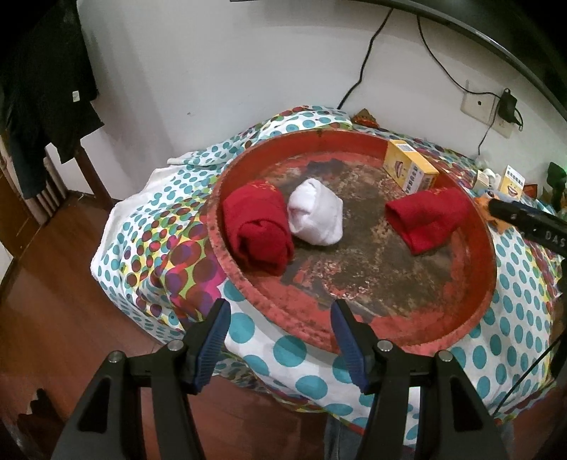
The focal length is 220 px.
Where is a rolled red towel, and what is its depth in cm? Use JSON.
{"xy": [257, 230], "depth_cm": 15.1}
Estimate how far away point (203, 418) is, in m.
0.563
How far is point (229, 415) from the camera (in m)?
0.576
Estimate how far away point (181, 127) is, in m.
0.594
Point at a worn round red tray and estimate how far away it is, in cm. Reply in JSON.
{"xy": [397, 321], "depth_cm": 15.5}
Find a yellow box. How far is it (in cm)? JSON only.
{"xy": [409, 166], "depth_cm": 23.6}
